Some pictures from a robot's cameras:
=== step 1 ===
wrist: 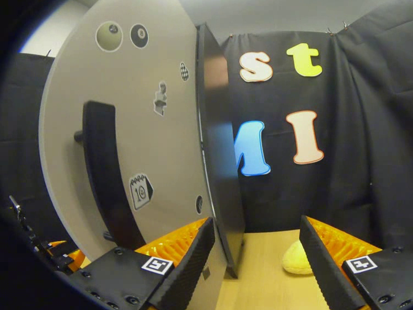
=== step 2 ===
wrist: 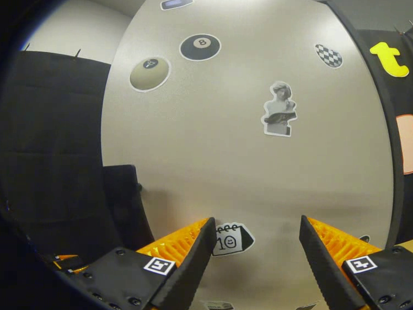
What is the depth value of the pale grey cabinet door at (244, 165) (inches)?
Around 6.0 inches.
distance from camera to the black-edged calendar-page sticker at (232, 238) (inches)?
The depth is 5.8 inches.
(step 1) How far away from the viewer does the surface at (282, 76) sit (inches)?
29.3 inches or so.
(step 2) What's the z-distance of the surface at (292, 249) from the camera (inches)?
5.6 inches from the camera.
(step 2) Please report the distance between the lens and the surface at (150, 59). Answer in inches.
Roughly 6.2 inches.
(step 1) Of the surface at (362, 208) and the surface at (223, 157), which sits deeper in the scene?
That would be the surface at (362, 208).
